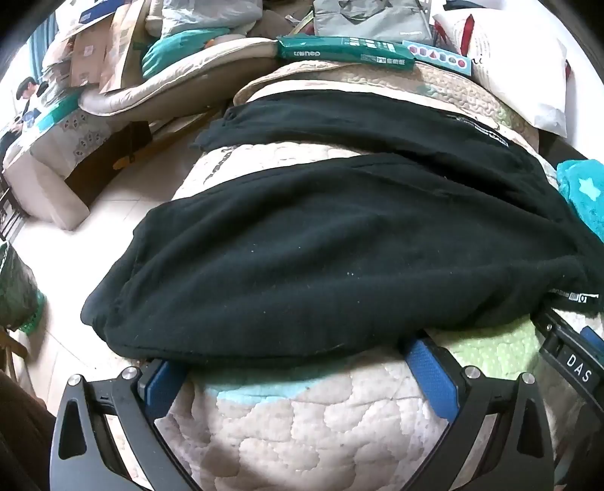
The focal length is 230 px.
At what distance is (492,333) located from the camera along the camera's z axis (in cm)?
9.6

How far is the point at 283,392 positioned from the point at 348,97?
13.62 inches

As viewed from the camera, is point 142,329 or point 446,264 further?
point 446,264

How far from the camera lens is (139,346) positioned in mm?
85

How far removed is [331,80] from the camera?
0.429 metres

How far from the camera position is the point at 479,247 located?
0.405 ft

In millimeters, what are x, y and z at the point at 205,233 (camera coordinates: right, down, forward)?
(-56, -12, 128)

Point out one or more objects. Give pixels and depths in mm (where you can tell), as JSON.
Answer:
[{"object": "green paper pack", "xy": [343, 51]}, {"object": "white pillow", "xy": [520, 76]}, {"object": "quilted bed cover", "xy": [302, 422], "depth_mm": 78}, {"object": "floor", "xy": [126, 196], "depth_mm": 735}]

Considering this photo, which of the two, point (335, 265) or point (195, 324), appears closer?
point (195, 324)

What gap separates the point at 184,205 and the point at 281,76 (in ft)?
1.431

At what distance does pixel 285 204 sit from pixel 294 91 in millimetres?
254

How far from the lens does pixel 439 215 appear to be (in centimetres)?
14.3

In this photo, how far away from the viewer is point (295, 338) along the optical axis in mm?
91

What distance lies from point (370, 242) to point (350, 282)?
0.104 feet

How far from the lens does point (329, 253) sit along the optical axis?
0.120 metres

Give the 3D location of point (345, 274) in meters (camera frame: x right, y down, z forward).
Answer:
(0.022, 0.010, 0.115)

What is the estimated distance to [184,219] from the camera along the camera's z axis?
139 mm

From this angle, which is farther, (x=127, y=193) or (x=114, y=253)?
(x=127, y=193)
